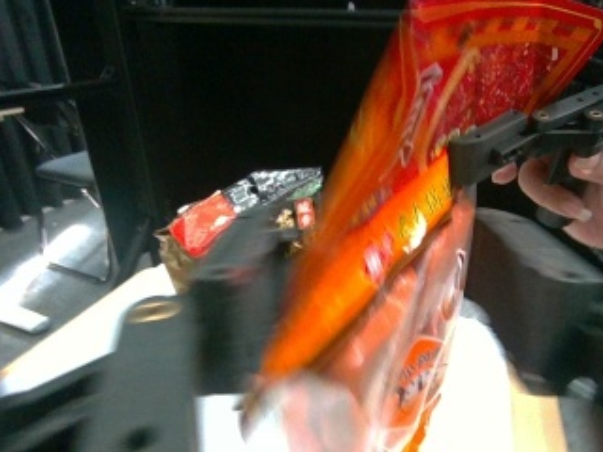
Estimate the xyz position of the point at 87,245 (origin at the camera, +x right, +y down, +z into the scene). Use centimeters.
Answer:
(-101.0, 9.4, 203.2)

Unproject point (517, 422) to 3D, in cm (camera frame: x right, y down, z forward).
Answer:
(21.3, 19.5, 38.4)

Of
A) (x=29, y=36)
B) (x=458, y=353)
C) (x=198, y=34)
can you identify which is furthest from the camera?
(x=29, y=36)

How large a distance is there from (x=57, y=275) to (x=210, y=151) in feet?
3.087

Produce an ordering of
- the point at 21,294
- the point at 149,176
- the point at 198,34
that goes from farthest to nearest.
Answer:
the point at 21,294
the point at 149,176
the point at 198,34

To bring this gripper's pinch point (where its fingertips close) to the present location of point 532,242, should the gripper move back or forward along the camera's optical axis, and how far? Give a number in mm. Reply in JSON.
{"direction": "back", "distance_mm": 31}

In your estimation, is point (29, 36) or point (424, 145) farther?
point (29, 36)

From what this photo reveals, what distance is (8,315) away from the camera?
1.548 metres

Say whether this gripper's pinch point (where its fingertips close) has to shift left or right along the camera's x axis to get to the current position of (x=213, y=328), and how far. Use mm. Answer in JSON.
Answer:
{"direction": "left", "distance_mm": 35}

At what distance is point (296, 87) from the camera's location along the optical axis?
1211mm

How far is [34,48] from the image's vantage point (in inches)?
80.88

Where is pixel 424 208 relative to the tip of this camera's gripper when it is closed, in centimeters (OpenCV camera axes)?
(2.6, -1.4, 3.4)

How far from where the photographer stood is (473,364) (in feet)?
1.444

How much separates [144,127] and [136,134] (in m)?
0.036

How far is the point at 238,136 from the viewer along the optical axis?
4.526 feet

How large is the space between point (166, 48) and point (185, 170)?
16.21 inches

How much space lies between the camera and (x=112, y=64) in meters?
1.328

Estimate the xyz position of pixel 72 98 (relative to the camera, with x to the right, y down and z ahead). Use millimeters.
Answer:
(-672, -376, 1264)

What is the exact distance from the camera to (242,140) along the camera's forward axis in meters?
1.377

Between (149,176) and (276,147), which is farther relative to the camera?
(149,176)

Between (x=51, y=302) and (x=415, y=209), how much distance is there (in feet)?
6.037

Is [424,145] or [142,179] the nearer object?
[424,145]

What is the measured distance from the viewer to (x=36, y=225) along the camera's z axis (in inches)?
88.55

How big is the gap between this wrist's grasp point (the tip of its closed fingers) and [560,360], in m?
0.053

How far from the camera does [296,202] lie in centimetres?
39.2

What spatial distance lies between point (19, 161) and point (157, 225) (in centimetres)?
109.5

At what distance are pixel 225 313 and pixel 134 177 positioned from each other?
156.7 cm
